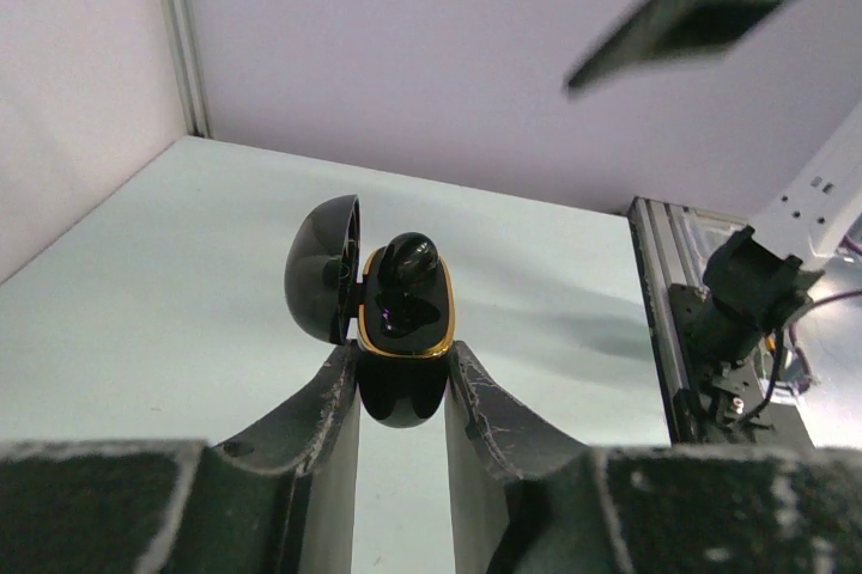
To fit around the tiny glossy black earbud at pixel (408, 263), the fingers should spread 0.5 inches.
